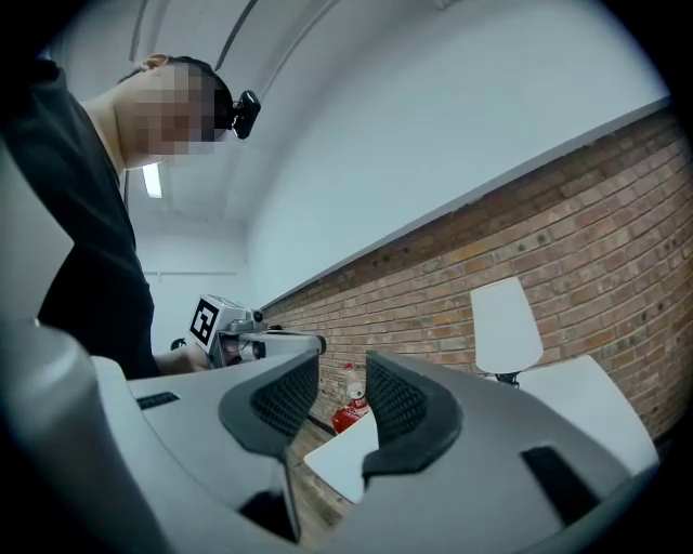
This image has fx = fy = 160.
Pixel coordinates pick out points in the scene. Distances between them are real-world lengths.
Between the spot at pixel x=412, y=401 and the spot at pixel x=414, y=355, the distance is 800 mm.
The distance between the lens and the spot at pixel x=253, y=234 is 2357 mm.
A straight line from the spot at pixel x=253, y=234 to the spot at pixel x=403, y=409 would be 2826 mm long.
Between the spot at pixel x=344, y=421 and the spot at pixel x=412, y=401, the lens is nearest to the spot at pixel x=412, y=401.
